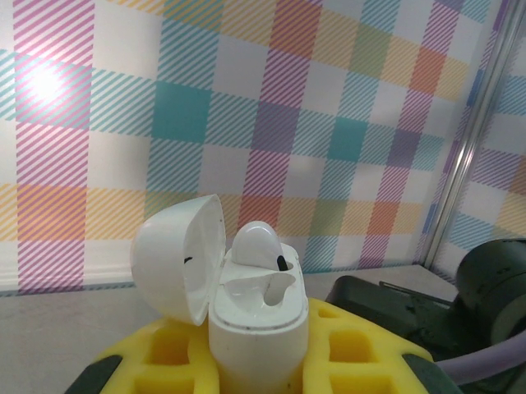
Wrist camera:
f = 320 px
[request] Jaw opening for the seated earbud?
[reply] About 1.2 centimeters, judging by the image.
[request] How much is the distance from the seated earbud at (256,246) to the lid at (177,248)?
[reply] It comes to 2.6 centimeters.
[request] Tell me the distance from the viewpoint to the seated earbud.
[reply] I'd estimate 8.0 centimeters.
